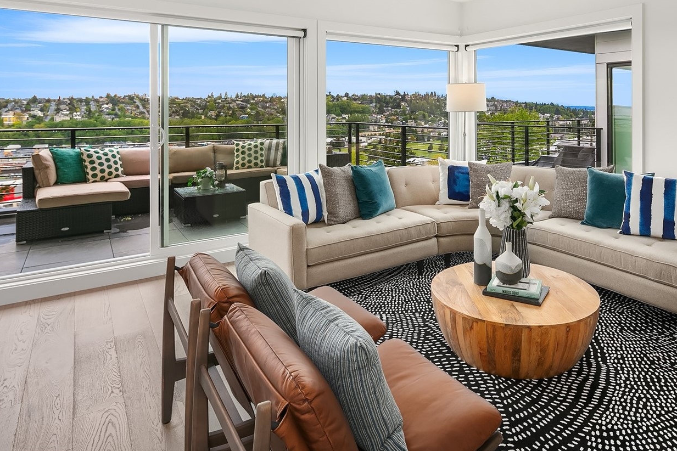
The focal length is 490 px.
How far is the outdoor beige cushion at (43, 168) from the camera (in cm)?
514.8
